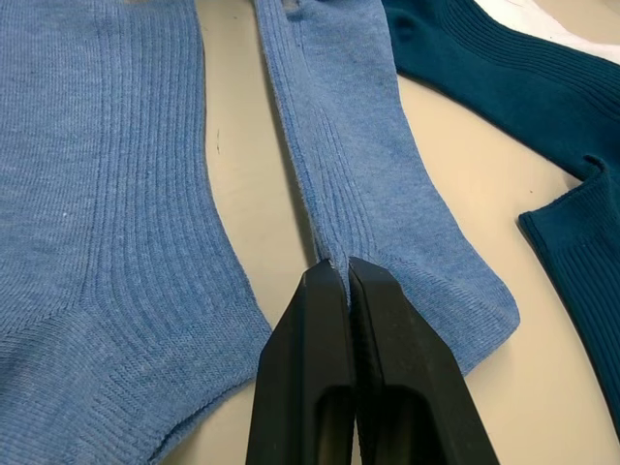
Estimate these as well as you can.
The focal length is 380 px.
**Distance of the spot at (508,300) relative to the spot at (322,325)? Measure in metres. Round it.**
0.09 metres.

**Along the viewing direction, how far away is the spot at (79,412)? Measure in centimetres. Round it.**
9 centimetres.

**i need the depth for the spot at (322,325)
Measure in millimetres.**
66 millimetres.

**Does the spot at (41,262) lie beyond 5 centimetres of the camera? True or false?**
True.

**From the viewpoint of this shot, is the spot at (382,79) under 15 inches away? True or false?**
True.

